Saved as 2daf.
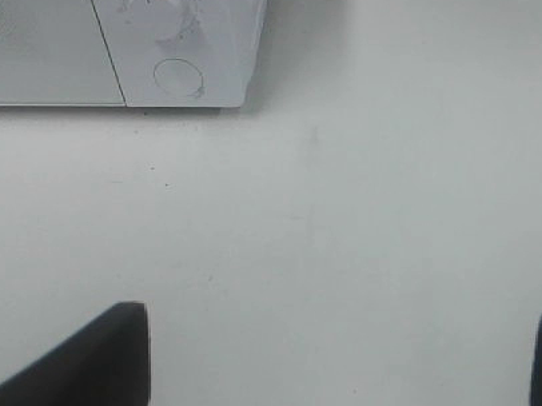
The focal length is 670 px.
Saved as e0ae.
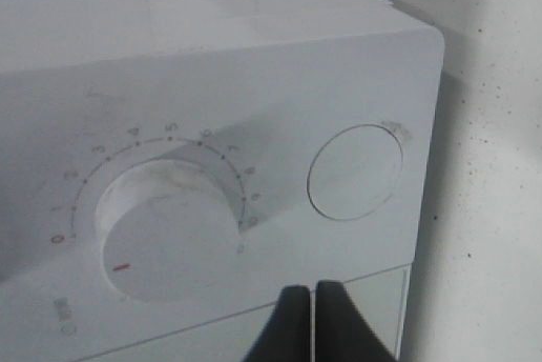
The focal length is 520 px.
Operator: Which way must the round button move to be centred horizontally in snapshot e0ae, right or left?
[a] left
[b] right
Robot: [a]
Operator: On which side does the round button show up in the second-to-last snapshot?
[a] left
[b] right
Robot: [a]
